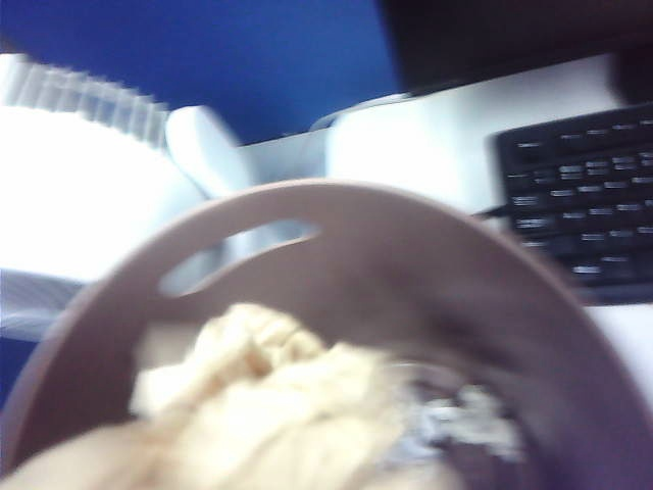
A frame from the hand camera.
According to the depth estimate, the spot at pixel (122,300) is 17.4 centimetres from the camera.
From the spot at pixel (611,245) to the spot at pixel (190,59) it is 41.3 centimetres.
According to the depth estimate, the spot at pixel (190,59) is 46.6 centimetres from the camera.
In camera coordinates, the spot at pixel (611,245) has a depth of 33.8 centimetres.
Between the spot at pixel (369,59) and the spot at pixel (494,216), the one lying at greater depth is the spot at pixel (369,59).
